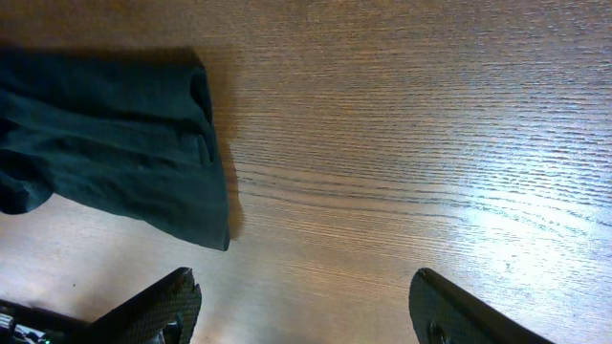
Operator: my fingertips and the black garment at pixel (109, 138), less than 35 cm apart? Return a boolean.
Robot: true
